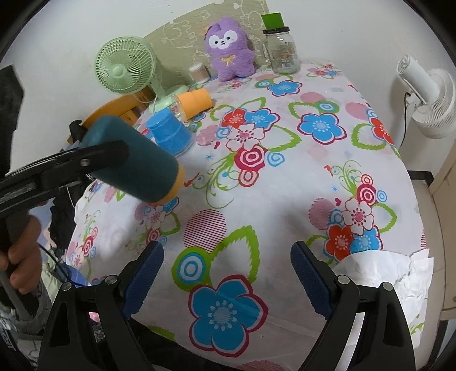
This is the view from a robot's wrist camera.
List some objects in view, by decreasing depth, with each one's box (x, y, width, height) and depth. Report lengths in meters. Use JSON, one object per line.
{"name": "wooden chair", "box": [67, 88, 88, 56], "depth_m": 0.682}
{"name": "orange cup", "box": [176, 88, 37, 32], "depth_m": 0.349}
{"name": "blue plastic cup", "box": [145, 108, 49, 49], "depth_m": 0.282}

